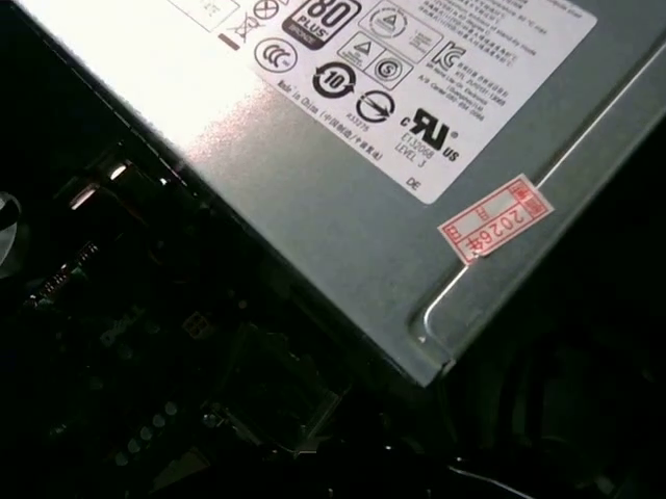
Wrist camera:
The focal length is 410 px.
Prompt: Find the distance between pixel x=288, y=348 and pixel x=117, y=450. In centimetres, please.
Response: 8.8cm

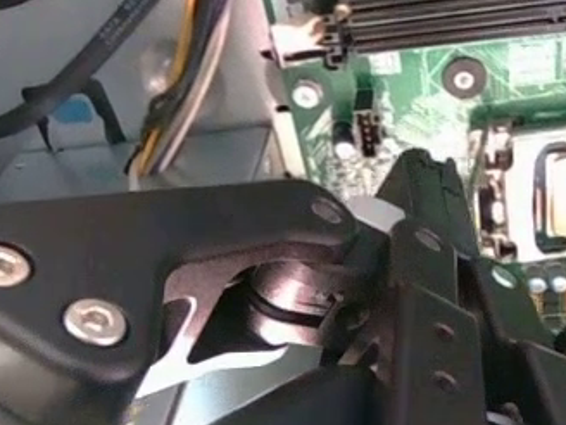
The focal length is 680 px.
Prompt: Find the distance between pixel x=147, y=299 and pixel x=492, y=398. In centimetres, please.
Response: 5.4cm

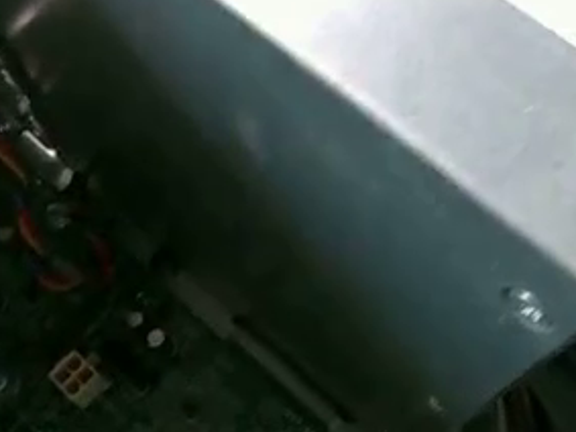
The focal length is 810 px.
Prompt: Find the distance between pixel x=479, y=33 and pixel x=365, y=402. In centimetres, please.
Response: 12.7cm

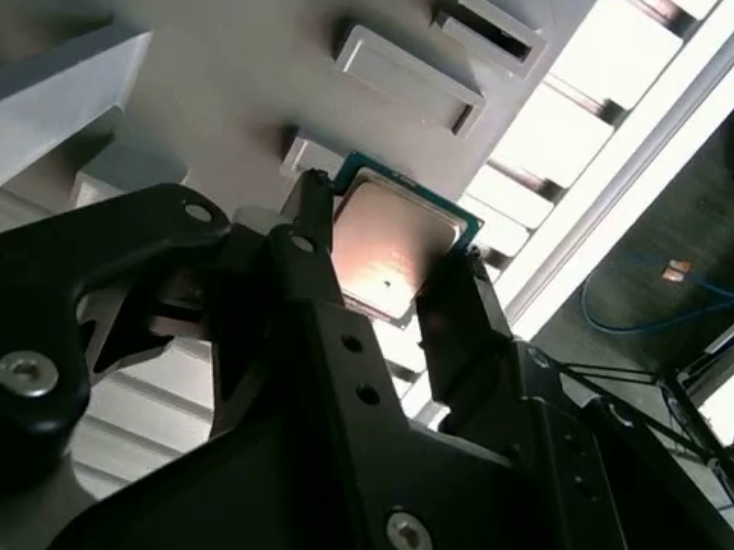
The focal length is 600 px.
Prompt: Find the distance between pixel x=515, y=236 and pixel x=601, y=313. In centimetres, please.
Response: 114.6cm

